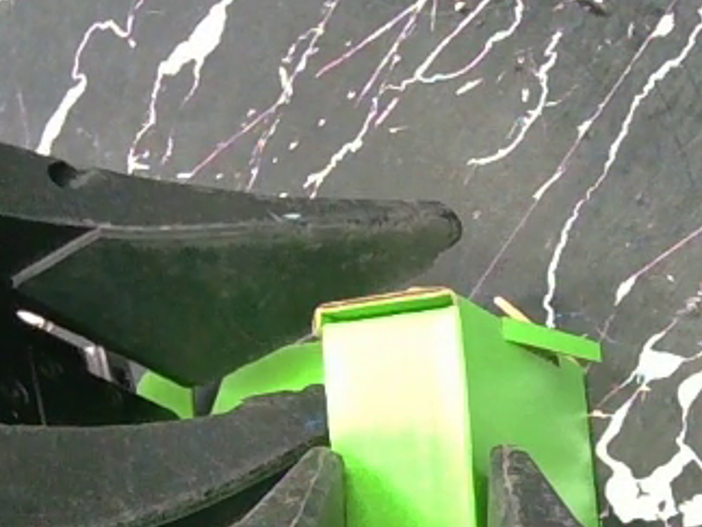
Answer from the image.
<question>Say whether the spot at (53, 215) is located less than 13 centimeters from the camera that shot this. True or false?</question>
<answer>false</answer>
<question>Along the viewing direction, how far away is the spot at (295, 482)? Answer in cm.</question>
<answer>I'd say 12.3 centimeters.</answer>
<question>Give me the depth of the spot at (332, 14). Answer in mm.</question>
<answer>Maybe 279 millimeters.</answer>
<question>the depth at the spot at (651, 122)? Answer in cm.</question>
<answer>Its depth is about 22.2 centimeters.</answer>
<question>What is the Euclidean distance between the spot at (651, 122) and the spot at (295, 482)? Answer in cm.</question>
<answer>About 14.1 centimeters.</answer>
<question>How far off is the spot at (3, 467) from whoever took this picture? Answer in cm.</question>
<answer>About 13.5 centimeters.</answer>
